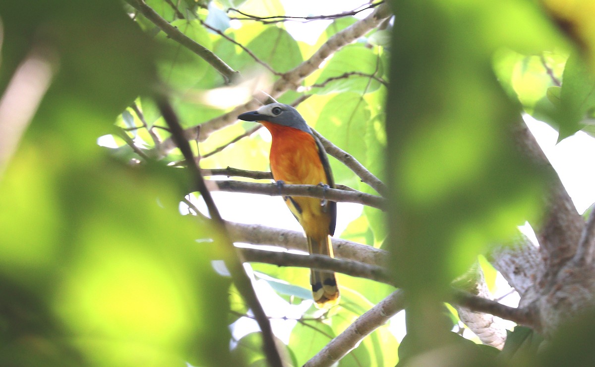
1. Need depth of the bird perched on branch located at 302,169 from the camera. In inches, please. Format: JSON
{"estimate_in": 25.1}
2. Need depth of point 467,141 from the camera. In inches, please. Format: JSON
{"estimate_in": 9.5}
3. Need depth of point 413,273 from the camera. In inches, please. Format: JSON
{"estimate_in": 9.5}
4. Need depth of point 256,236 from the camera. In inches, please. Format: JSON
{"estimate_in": 18.2}
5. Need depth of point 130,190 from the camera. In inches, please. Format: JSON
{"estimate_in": 9.5}
